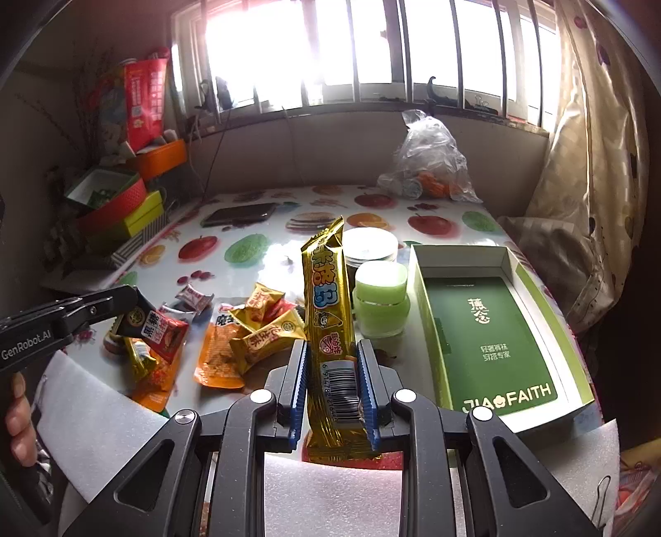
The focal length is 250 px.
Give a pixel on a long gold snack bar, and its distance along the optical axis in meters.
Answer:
(328, 314), 0.119 meters

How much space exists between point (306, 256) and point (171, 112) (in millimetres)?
844

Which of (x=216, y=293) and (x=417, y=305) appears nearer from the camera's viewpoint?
(x=417, y=305)

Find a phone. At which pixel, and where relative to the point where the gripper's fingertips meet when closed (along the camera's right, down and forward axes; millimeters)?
[239, 215], offset (-198, -182, 392)

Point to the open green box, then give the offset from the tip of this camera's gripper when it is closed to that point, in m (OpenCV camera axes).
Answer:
(508, 264), offset (0.246, -0.059, 0.159)

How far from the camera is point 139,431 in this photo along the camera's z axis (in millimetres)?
165

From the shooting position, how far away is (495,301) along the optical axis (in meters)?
0.261

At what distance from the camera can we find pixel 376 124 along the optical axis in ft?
1.841

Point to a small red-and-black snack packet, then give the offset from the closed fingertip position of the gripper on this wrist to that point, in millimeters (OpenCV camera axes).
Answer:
(158,333), offset (-129, 3, 29)

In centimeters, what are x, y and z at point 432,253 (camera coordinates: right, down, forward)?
(13.3, -3.7, 31.0)

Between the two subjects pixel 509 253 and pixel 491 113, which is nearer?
pixel 509 253

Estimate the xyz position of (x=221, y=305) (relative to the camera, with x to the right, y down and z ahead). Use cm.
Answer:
(-13.2, 3.0, 29.1)

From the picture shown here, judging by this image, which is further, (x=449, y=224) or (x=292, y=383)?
(x=449, y=224)

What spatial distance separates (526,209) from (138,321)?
0.906m

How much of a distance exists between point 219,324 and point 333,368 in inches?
8.06

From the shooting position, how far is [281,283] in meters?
0.331

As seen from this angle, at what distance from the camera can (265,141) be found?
0.623 meters

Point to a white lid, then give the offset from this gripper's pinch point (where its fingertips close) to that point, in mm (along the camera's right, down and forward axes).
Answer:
(369, 243), offset (44, -78, 148)

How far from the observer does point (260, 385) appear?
21.7 centimetres

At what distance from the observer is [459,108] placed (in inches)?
19.45

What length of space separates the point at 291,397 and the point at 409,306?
0.584 ft

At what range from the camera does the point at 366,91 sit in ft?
1.764

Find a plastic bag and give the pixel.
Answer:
(430, 160)
